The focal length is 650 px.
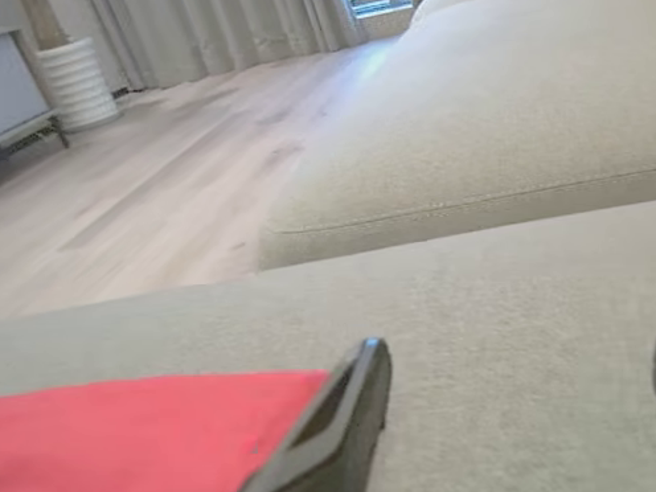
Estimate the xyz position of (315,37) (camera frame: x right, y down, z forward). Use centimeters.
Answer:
(-4.7, -112.7, 380.4)

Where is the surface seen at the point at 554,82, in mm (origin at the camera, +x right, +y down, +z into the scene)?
(227, -170, 648)

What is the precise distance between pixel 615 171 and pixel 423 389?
339mm

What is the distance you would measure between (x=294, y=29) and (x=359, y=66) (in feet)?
2.706

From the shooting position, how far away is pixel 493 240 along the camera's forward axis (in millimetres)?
375

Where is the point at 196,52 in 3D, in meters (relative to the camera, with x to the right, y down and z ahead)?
(-0.680, -1.050, 3.991)

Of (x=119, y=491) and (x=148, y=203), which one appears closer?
(x=119, y=491)

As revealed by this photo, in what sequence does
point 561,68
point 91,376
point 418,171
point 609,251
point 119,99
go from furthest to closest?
1. point 119,99
2. point 561,68
3. point 418,171
4. point 91,376
5. point 609,251

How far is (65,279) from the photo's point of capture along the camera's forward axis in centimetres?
169.9

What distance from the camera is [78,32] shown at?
380.0cm

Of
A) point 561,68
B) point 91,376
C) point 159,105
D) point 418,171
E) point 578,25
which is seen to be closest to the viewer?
point 91,376

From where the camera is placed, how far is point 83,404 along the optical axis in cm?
26.4

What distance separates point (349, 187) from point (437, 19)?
34.10 inches

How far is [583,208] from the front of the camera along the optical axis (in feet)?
1.683

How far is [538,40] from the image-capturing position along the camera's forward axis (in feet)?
2.795

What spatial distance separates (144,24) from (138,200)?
2.169m

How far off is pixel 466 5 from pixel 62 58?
2.452 meters

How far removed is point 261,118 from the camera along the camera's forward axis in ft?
8.895

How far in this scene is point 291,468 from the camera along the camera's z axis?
0.274 feet

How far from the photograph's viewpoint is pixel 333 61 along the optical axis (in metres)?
3.393

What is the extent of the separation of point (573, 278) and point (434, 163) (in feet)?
1.004

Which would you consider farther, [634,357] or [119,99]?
[119,99]

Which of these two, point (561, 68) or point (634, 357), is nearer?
point (634, 357)
